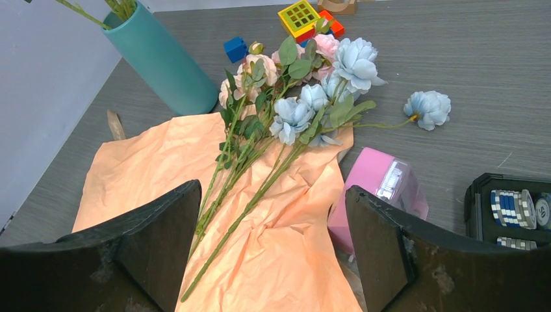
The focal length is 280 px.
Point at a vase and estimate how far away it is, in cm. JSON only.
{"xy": [150, 49], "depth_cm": 42.8}
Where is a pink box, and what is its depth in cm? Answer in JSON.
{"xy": [381, 173], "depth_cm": 20.3}
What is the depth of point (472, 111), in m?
0.401
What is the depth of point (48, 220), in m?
0.571
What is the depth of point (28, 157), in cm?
67.0
